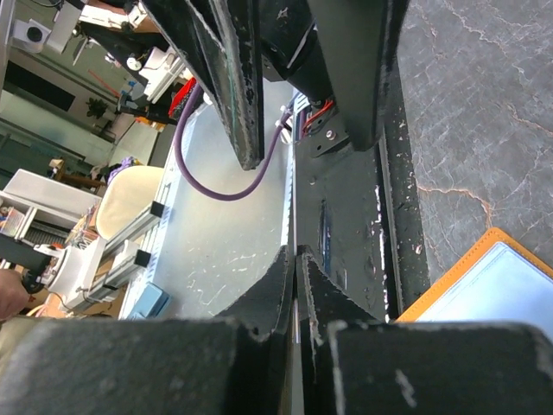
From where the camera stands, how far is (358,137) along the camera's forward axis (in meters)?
0.14

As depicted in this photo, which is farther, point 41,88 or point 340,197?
point 41,88

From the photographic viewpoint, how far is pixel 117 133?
208.92 inches

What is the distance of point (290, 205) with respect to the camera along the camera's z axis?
0.42m

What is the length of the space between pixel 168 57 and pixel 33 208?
2.54 m

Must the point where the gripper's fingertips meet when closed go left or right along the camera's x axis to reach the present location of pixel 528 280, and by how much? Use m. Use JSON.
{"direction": "right", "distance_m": 0.131}

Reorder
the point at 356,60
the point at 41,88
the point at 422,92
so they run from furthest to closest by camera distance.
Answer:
the point at 41,88, the point at 422,92, the point at 356,60

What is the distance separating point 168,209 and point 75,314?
1.275 feet

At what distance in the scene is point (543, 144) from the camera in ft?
0.75

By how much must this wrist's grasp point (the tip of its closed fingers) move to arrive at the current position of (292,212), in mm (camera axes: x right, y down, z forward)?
(10, -13, 260)

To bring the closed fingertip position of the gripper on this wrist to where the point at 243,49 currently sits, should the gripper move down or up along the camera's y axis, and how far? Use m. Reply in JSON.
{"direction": "up", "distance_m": 0.062}

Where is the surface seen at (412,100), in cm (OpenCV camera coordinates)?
(12.8, -10.0, 34.1)

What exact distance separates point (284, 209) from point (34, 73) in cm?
548.3

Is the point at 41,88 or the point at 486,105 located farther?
the point at 41,88

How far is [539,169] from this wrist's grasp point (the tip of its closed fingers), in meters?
0.18

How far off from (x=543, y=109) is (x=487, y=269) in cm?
11.7

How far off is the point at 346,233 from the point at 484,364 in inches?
12.07

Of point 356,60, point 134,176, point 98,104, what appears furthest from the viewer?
point 98,104

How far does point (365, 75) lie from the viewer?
0.12 meters

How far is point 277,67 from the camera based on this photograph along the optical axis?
14.98 inches

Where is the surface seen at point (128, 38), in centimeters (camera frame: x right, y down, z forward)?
(-49.4, -56.7, 127.8)

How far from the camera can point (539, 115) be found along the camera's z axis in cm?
23.8

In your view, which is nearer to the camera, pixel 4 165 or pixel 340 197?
pixel 340 197

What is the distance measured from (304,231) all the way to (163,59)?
45.72 inches

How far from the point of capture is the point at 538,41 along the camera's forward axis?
26.1cm

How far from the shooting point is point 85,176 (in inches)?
197.02

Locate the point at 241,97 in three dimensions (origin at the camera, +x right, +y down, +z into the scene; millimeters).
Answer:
(-10, -33, 112)
